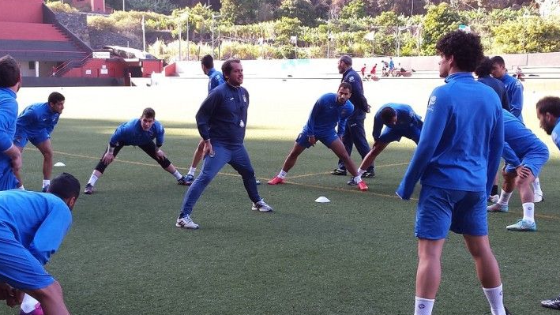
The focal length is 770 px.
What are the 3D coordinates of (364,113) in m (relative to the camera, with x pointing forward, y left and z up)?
(12.37, -1.33, 0.69)

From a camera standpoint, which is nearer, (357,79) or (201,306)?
(201,306)

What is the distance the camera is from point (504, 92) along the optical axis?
9.70m

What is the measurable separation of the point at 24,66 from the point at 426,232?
6713 centimetres

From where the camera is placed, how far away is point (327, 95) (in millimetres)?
11432

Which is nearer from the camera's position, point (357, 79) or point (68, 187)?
point (68, 187)

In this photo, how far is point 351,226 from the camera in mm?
8662

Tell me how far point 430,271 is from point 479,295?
1.39m

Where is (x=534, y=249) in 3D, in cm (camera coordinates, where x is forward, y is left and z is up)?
(768, -248, -90)

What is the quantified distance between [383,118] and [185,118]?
52.1ft

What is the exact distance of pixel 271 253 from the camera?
7.42 m

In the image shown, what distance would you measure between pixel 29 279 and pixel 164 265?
3.03 meters

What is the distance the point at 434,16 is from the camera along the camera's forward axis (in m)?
68.4

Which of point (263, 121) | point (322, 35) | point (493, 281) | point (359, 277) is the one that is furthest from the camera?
point (322, 35)

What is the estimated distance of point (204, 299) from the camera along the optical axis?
5.87m

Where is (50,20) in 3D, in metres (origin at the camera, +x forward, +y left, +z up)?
(75.88, 22.53, 13.52)

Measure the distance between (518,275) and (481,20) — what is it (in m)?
71.5

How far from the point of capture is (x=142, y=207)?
391 inches

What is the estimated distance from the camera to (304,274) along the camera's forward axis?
671cm

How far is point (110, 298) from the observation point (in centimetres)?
589

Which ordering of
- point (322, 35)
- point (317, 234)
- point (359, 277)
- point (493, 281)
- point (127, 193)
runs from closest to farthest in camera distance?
1. point (493, 281)
2. point (359, 277)
3. point (317, 234)
4. point (127, 193)
5. point (322, 35)

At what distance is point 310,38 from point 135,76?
1609cm
